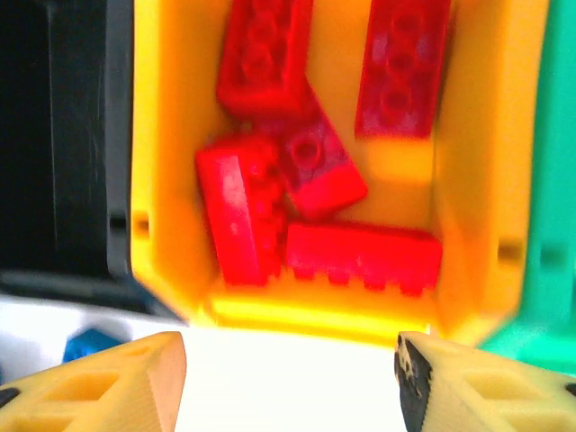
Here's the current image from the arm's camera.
- If one sentence says the orange bin at (456, 184) is not left of centre and another says the orange bin at (456, 184) is not right of centre, which sentence is correct, the first or the second?
- The first.
- With the camera held level facing north, which way from centre lies the orange bin at (456, 184), east or west?
- East.
